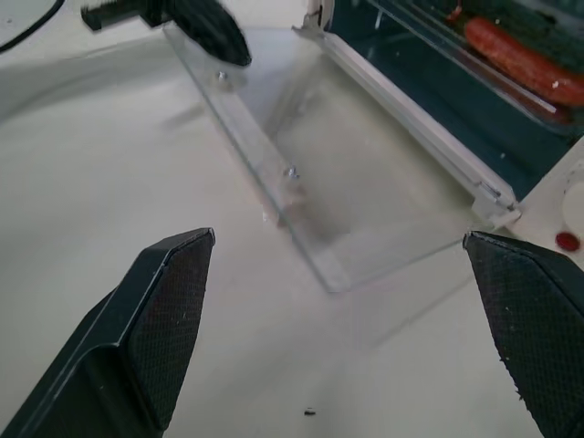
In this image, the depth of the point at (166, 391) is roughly 69 millimeters.
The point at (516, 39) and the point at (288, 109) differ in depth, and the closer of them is the point at (516, 39).
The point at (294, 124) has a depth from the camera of 326 millimeters.
